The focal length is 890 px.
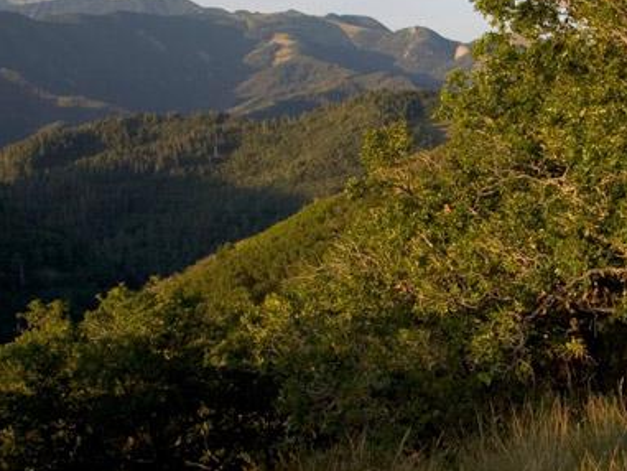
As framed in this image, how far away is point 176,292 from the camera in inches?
1056

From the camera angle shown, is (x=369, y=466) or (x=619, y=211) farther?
(x=619, y=211)

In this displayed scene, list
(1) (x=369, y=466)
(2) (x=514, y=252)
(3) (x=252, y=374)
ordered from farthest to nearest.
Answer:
(3) (x=252, y=374) > (2) (x=514, y=252) > (1) (x=369, y=466)

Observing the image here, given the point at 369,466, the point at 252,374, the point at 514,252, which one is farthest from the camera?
the point at 252,374

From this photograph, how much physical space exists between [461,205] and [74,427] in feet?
45.3

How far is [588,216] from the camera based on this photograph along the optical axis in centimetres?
1040

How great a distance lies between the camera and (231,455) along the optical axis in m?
22.7

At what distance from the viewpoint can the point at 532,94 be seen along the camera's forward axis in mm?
14246

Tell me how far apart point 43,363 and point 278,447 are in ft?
34.2

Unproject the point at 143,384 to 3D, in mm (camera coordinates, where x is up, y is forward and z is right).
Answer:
(-3610, 22822, -3967)

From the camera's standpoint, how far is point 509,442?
6.40 m

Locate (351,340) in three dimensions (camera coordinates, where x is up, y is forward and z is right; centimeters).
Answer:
(-151, 1302, 57)

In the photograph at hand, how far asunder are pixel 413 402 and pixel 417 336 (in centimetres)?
154

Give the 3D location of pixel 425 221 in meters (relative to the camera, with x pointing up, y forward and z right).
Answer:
(0.23, 14.18, 1.79)

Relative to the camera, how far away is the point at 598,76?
1266 cm

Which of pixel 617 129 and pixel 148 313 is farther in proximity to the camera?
pixel 148 313

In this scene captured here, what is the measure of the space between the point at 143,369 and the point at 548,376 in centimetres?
1338

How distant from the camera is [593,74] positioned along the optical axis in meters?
13.1

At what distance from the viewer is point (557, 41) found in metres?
14.2

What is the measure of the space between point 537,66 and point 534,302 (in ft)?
14.8

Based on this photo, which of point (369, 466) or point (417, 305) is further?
point (417, 305)

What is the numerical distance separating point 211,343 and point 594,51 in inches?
585

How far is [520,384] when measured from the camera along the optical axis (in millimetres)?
11844
